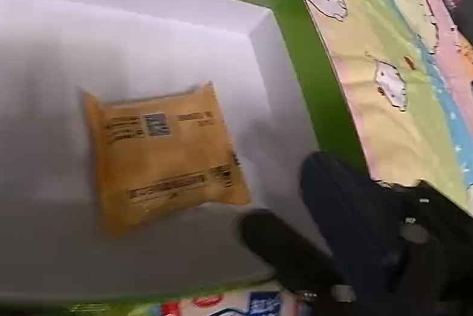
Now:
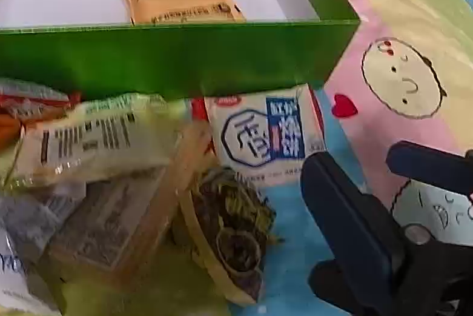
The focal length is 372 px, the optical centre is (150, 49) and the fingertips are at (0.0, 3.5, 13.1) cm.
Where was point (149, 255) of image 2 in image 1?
out of view
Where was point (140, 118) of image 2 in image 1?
out of view
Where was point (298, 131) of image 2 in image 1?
out of view
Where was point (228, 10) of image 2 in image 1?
[228, 171]
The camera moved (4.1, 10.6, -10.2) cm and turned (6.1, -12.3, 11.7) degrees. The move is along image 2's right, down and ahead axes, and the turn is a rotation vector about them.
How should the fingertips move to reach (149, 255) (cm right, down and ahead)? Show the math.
Same point in image 1: out of view, so can't triangulate
Depth by eye ≈ 15.3 cm
Right of the camera ≈ -0.1 cm
Down from the camera ≈ 9.4 cm
From the fingertips = (right, down, depth) - fingertips = (-0.1, 9.4, 15.3) - (0.0, 3.5, 13.1) = (-0.1, 5.9, 2.2) cm
Between the fingers? no
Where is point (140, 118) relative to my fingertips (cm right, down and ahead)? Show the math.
Same point in image 1: out of view, so can't triangulate
Depth by eye ≈ 20.1 cm
Right of the camera = (x - centre x) * depth / focal length = (140 - 150) * 20.1 / 372 = -0.5 cm
Down from the camera = (y - centre y) * depth / focal length = (118 - 49) * 20.1 / 372 = 3.7 cm
From the fingertips = (right, down, depth) - fingertips = (-0.5, 3.7, 20.1) - (0.0, 3.5, 13.1) = (-0.5, 0.2, 7.0) cm
Between the fingers? no
